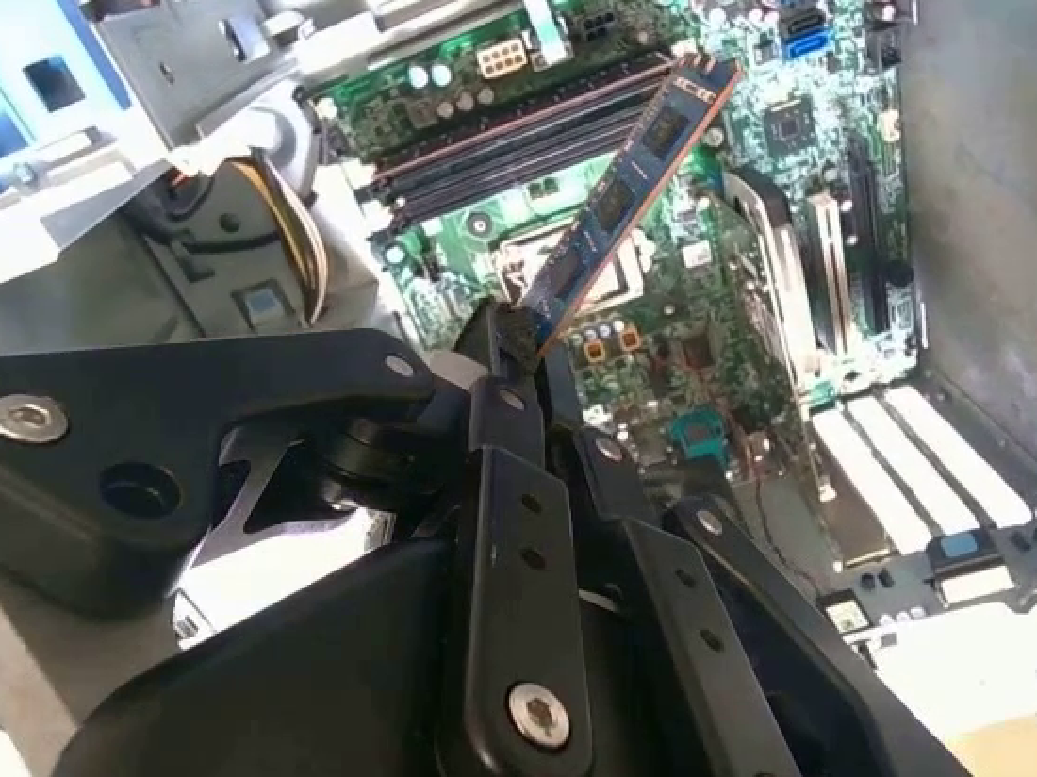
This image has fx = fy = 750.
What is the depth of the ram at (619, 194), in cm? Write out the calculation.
Actual size ~ 6.1 cm
Opposite edges: (532, 317), (717, 60)
Size in pixels = sqrt((717 - 532)**2 + (317 - 60)**2) = 317 px
Depth = focal length * actual size / size in pixels = 750 * 6.1 / 317 = 14.4 cm
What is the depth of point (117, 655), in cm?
6.4
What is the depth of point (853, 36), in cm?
31.6
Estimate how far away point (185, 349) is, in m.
0.089
